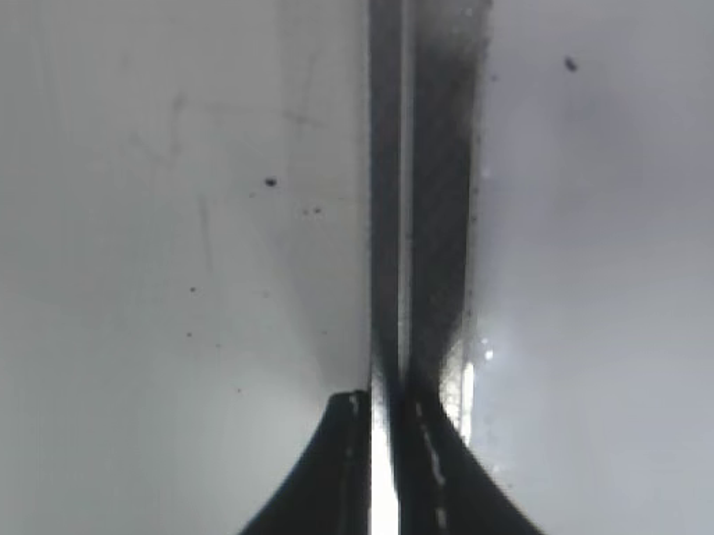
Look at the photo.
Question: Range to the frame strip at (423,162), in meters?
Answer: 0.111m

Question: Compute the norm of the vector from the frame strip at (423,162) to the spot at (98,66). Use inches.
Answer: 2.1in

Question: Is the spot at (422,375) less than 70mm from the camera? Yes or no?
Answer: No

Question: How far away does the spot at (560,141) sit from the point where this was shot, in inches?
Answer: 4.3in

